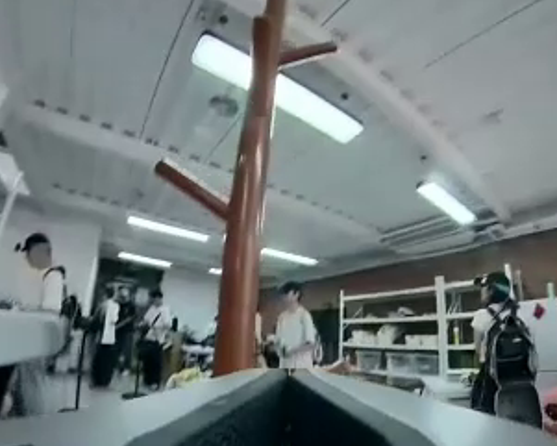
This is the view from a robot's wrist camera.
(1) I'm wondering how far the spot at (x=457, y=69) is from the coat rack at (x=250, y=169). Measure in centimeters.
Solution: 214.6cm
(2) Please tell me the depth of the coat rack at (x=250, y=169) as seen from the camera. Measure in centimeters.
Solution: 25.9cm
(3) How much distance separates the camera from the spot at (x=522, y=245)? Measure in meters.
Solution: 3.139m
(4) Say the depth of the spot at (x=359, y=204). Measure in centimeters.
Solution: 386.0cm
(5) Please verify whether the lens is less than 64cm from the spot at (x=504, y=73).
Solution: no
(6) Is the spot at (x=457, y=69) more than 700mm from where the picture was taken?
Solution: yes
